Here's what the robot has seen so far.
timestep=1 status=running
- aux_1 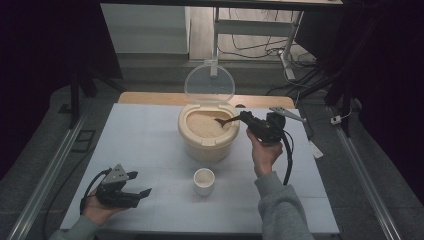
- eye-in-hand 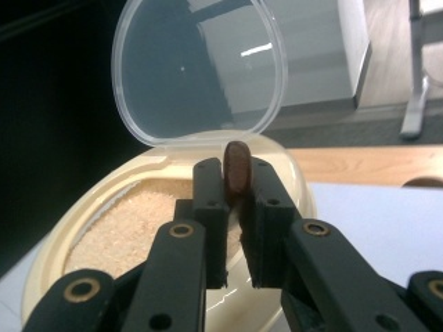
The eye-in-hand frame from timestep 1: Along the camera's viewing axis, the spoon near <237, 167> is 91 millimeters out.
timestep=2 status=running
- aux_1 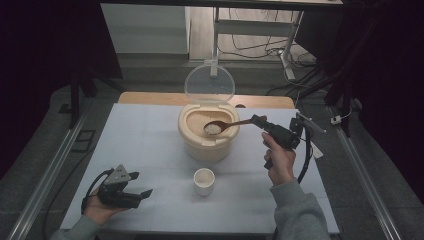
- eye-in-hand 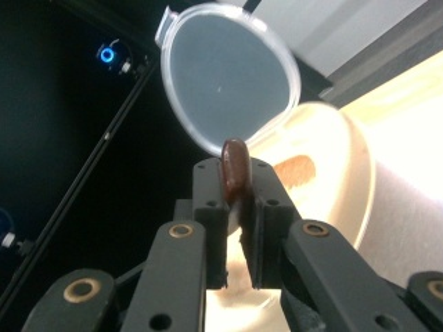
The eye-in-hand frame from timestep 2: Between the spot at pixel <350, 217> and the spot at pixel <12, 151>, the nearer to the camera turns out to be the spot at pixel <350, 217>.
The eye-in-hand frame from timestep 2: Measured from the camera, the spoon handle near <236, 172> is 90 millimeters away.
